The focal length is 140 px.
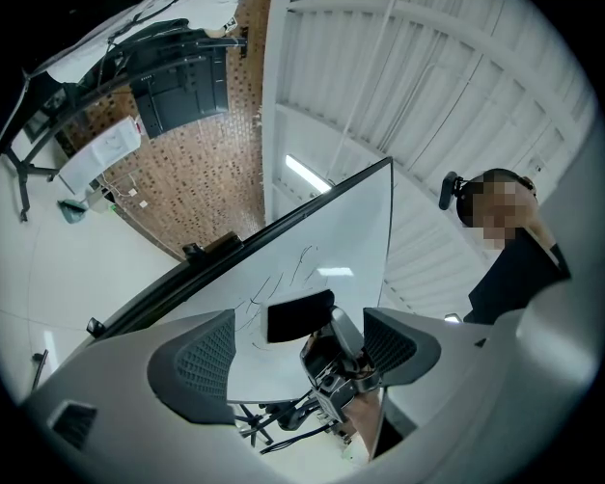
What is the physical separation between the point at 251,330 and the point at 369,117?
2015mm

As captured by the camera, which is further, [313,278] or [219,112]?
[219,112]

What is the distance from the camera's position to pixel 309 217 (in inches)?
10.03

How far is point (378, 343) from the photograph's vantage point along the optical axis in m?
0.064

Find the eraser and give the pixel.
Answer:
(300,316)

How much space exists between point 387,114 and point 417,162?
0.597 metres

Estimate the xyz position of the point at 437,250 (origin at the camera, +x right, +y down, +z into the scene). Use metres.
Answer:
(1.739, 0.118, 1.475)

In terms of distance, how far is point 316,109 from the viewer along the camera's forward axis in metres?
1.553

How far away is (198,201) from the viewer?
6.880 ft

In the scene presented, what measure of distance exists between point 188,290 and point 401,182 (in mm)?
1787

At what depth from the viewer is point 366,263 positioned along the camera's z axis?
51.7 centimetres

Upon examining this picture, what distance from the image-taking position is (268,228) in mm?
214

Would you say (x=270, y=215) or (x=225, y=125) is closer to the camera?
(x=225, y=125)

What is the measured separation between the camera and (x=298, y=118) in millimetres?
1656

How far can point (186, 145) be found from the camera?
1348 millimetres

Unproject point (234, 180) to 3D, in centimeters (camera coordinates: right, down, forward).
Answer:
(-124.2, -112.1, 240.6)

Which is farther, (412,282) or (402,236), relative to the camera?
(412,282)

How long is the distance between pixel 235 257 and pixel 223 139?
234.8cm
